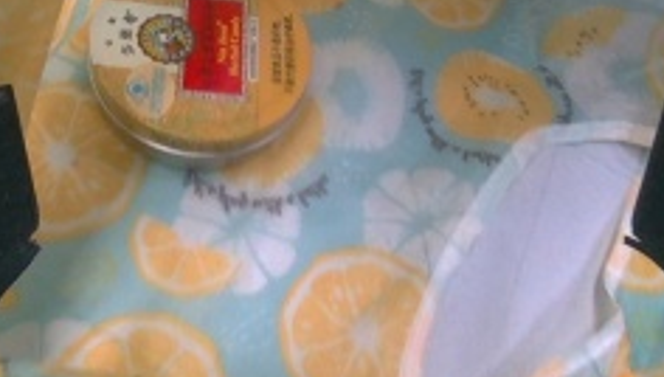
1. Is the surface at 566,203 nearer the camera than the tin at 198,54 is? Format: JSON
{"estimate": false}
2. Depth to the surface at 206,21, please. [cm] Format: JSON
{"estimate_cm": 19.2}
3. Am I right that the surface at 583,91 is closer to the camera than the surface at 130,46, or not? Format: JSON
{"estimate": false}
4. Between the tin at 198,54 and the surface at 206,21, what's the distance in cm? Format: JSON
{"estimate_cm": 1.3}
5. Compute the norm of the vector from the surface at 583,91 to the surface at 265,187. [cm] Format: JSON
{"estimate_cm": 13.7}
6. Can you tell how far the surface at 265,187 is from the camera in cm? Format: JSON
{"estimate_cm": 20.0}
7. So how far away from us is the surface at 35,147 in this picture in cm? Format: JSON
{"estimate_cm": 18.2}
